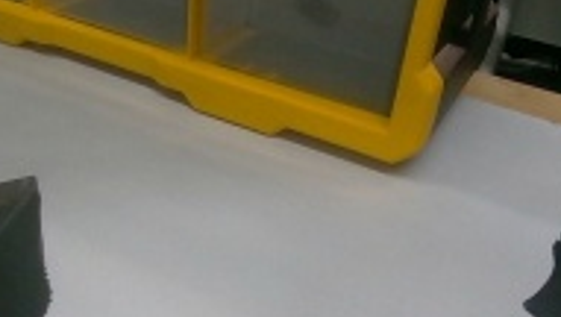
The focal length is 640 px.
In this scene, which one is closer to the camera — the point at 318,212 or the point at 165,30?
the point at 318,212

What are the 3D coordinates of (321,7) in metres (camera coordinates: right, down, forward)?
(0.019, -0.072, 0.310)

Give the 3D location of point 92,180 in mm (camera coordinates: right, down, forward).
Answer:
(-87, 10, 290)

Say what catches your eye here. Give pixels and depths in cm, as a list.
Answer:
- organizer (306, 124): 32.6 cm

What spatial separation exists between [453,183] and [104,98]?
19.4cm

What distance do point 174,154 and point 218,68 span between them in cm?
5.9

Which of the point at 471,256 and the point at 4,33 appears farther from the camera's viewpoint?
the point at 4,33

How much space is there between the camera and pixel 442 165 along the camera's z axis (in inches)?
13.12

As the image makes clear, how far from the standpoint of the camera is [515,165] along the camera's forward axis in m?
0.341

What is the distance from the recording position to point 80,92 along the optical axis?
0.361 meters

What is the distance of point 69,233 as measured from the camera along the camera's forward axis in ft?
0.841

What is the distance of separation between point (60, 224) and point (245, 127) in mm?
120

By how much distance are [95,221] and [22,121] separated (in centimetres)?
9.7

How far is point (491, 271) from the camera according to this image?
0.267 meters

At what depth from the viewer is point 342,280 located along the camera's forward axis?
0.252 m

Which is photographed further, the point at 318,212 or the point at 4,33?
the point at 4,33

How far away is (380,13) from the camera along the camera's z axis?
29.7cm

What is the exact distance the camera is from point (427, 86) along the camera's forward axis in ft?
0.960
